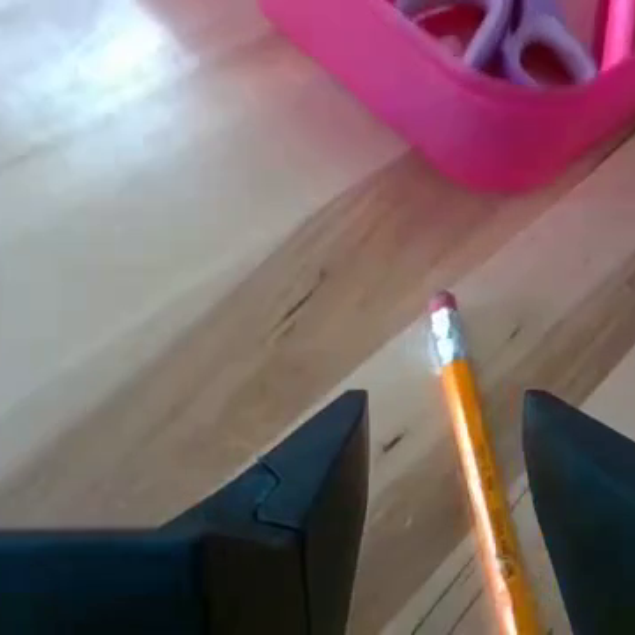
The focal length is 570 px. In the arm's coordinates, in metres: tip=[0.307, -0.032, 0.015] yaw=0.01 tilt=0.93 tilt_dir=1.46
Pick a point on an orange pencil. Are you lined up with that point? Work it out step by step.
Orange pencil: at (471, 448)
Where the gripper would land if lowered straight down: (428, 464)
Offset right in the picture ≈ 0.009 m
Offset up in the picture ≈ 0.002 m
Picture right, in the arm's axes = (cos(yaw), sin(yaw)) = (cos(0.01), sin(0.01)) = (1.000, 0.010)
Picture up, in the arm's axes = (-sin(yaw), cos(yaw)) = (-0.010, 1.000)
Move = offset right * picture right + offset up * picture up = 0.009 * (1.000, 0.010) + 0.002 * (-0.010, 1.000) = (0.009, 0.002) m
Target = tip + move = (0.307, -0.032) + (0.009, 0.002) = (0.316, -0.030) m
Distance to move = sqrt(0.009^2 + 0.002^2) = 0.009 m
Lined up (within 0.02 m)? 0.009 < 0.02, so yes
